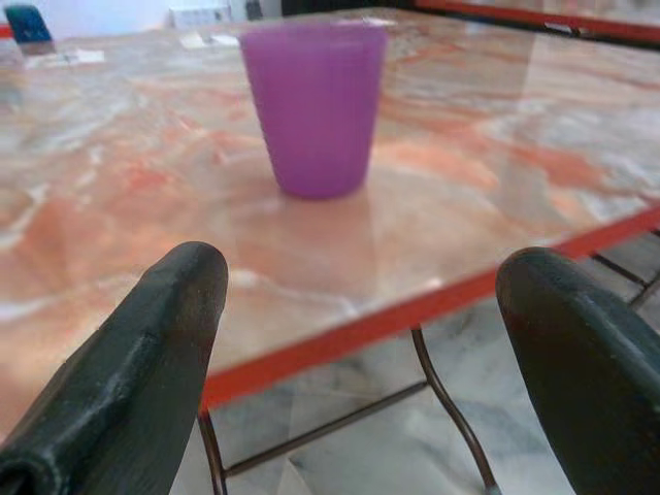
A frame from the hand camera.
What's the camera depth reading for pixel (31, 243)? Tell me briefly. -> It's 20.5 cm away.
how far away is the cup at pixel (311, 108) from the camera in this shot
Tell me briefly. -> The cup at pixel (311, 108) sits about 19.2 cm away.
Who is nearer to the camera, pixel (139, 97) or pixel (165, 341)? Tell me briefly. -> Closer: pixel (165, 341)
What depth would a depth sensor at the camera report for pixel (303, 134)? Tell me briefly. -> It's 20.2 cm away.
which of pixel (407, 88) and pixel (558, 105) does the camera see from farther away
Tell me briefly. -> Pixel (407, 88), I'd say.
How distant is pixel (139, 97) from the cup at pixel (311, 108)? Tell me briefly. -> I'd say 30.4 cm.
